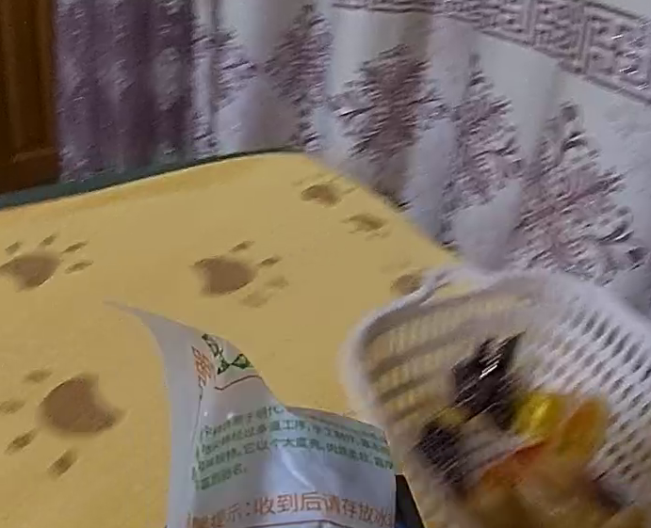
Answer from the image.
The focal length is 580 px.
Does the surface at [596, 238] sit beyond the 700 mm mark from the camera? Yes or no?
No
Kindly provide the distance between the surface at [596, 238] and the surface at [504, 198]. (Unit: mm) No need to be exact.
130 mm
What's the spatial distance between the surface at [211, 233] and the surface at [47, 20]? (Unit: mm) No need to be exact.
980 mm
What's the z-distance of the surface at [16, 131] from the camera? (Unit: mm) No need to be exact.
1153 mm
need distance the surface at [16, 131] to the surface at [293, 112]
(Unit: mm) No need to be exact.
780 mm
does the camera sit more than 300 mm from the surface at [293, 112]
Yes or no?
Yes
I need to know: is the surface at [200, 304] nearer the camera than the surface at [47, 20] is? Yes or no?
Yes
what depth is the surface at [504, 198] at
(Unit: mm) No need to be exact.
473 mm
